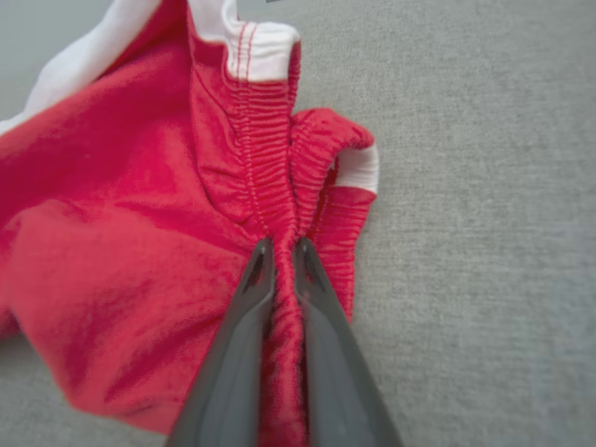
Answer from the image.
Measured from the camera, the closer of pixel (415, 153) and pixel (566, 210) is pixel (566, 210).
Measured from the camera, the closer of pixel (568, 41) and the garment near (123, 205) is the garment near (123, 205).
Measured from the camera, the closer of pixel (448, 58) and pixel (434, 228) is pixel (434, 228).
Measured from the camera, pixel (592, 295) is 82 mm away.
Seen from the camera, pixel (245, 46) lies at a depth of 93 mm.
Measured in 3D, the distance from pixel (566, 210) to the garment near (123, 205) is 145 mm.
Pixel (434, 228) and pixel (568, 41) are 114 mm apart.
